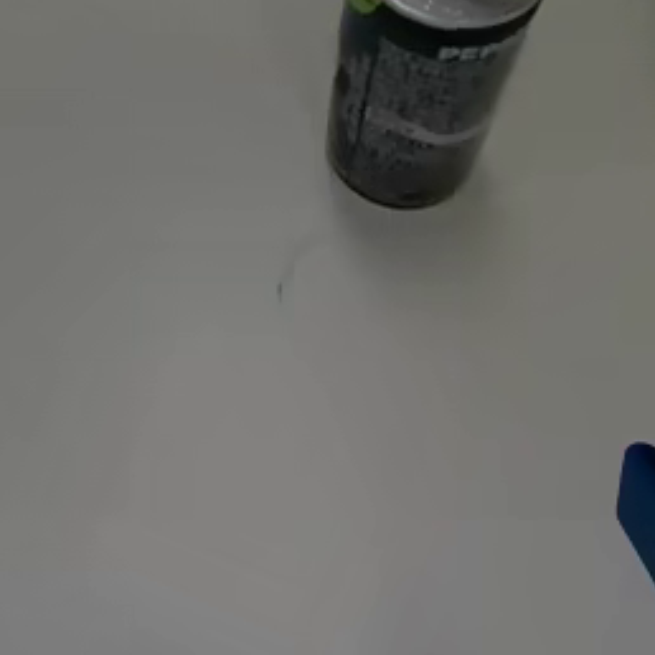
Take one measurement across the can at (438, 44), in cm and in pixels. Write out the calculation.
Real size ~ 4.7 cm
Opposite edges: (347, 6), (506, 73)
Apparent size = sqrt((506 - 347)**2 + (73 - 6)**2) = 173 px
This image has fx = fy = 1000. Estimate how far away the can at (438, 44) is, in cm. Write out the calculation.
Distance = focal length * real size / apparent size = 1000 * 4.7 / 173 = 27.2 cm
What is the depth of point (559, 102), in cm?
35.5
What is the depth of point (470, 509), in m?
0.287
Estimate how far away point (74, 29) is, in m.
0.359
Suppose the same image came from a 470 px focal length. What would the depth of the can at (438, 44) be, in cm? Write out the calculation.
Distance = focal length * real size / apparent size = 470 * 4.7 / 173 = 12.8 cm
